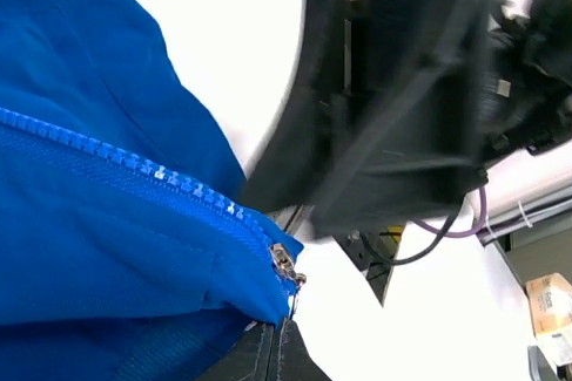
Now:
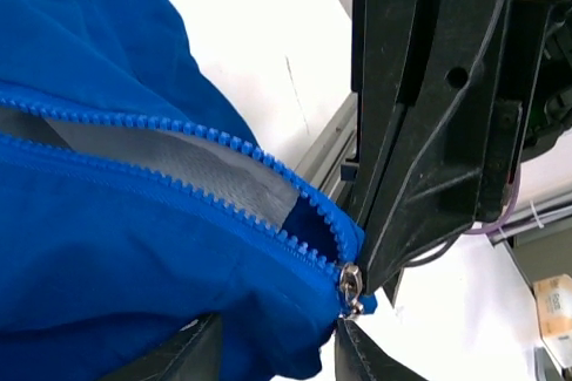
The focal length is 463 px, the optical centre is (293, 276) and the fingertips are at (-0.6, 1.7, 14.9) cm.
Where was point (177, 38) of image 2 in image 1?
[152, 42]
